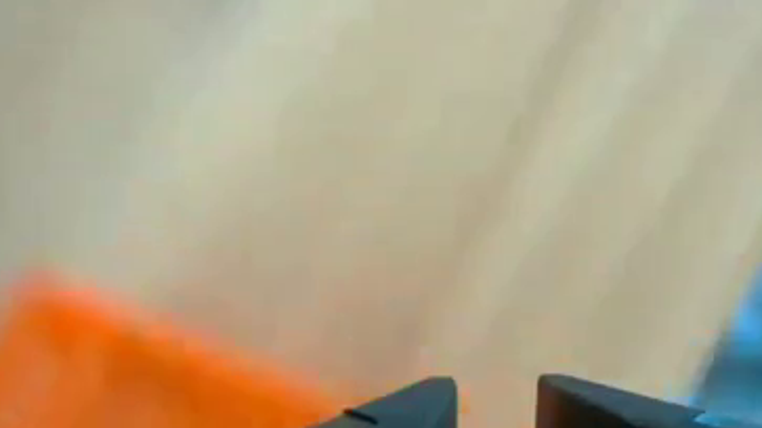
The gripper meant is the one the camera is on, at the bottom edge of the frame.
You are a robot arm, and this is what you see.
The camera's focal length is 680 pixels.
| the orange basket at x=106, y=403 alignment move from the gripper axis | 11.6 cm to the left / 5.5 cm down. |
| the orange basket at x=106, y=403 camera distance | 22.3 cm. |
